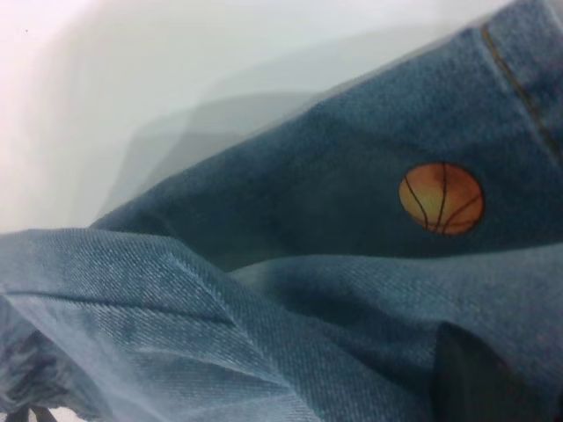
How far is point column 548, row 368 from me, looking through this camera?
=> 10.7 cm or so.
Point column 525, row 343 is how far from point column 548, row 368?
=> Around 0.8 cm.
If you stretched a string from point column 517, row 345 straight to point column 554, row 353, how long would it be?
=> Around 0.9 cm, point to point.
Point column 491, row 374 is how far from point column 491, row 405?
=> Around 1.1 cm, point to point.
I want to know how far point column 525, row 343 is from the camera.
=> Roughly 11.5 cm from the viewpoint.
